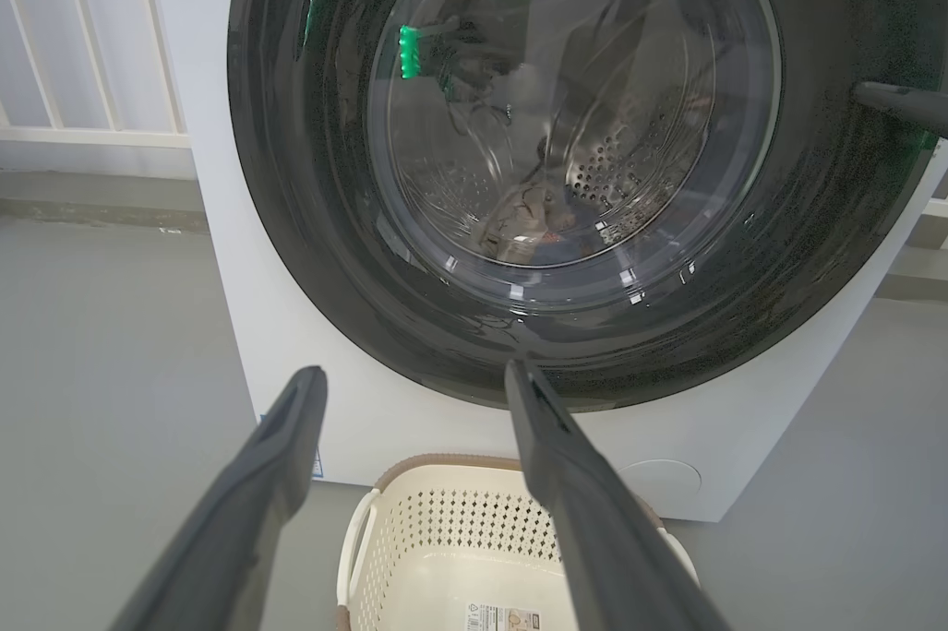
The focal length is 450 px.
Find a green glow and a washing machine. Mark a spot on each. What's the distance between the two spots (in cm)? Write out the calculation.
Green glow: at (407, 36), depth ≈ 30.0 cm
Washing machine: at (555, 170), depth ≈ 34.2 cm
Gap in the image plane ≈ 13.6 cm
Depth gap = 34.2 − 30.0 = 4.2 cm
Distance = √(gap in the image plane² + depth gap²) = √(13.6² + 4.2²) = 14.2 cm
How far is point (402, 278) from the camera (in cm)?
37.4
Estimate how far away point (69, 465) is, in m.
0.569
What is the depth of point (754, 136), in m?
0.291
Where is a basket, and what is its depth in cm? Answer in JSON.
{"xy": [452, 571], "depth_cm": 48.1}
